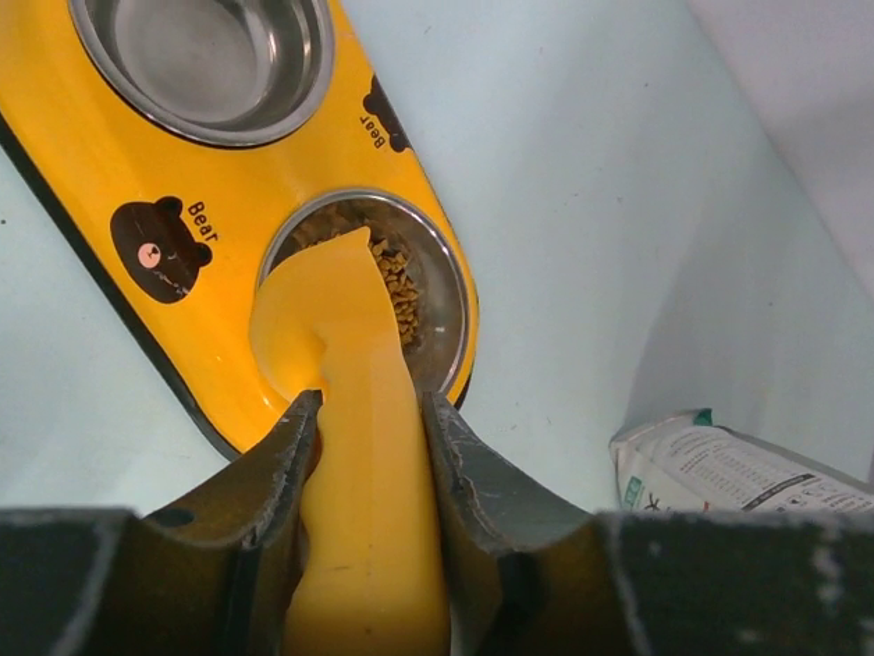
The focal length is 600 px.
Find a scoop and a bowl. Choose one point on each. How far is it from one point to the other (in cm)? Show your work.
Scoop: pixel (369, 606), depth ≈ 8.8 cm
Bowl: pixel (213, 63), depth ≈ 33.8 cm
Gap in the image plane ≈ 21.6 cm
Depth gap = 33.8 - 8.8 = 25.0 cm
Total distance = √(gap in the image plane² + depth gap²) = √(21.6² + 25.0²) = 33.0 cm
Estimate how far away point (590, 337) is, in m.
0.501
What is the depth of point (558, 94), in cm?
49.6
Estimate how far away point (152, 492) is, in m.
0.315
